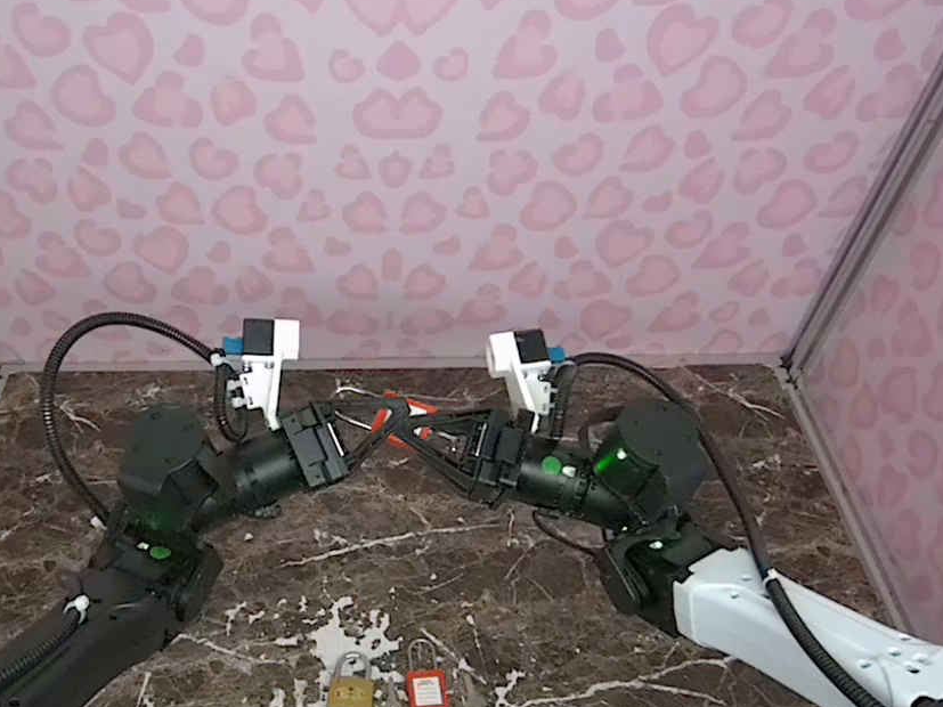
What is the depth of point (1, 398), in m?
1.21
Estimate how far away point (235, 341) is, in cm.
68.4
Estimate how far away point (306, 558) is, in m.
1.03
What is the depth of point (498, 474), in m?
0.65
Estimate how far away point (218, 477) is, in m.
0.60
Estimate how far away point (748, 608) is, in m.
0.57
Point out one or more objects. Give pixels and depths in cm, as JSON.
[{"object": "brass padlock silver shackle", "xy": [350, 695], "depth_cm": 90.2}]
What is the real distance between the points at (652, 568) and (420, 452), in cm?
19.5
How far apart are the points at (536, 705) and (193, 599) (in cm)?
45.6
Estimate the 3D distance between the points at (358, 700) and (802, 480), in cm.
64.6
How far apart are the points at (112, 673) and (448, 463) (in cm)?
29.2
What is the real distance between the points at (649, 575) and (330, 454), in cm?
25.2
